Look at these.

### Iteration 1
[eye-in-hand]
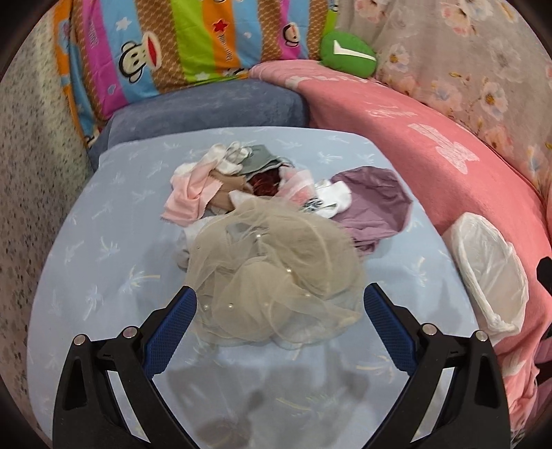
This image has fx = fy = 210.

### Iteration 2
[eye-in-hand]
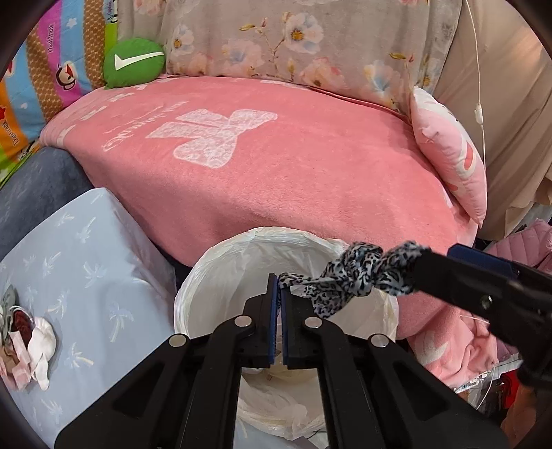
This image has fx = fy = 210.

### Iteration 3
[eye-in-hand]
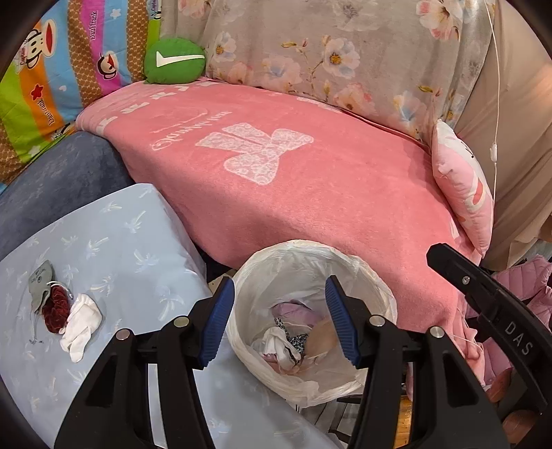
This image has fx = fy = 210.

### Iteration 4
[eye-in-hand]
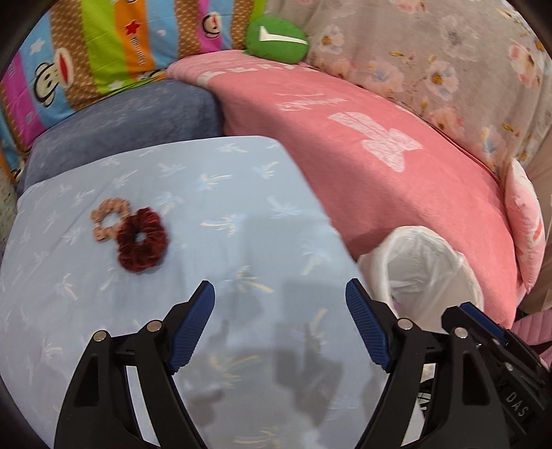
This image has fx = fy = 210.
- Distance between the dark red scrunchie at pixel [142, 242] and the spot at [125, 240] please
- about 1.0 in
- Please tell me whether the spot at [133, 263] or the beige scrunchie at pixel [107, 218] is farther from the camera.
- the beige scrunchie at pixel [107, 218]
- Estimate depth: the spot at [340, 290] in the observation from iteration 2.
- about 4.2 in
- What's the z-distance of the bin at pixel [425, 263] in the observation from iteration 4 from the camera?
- about 13.8 in
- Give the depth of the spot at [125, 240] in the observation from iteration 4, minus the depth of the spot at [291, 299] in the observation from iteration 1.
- 1.4 in
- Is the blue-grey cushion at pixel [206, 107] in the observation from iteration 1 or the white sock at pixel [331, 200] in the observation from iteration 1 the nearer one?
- the white sock
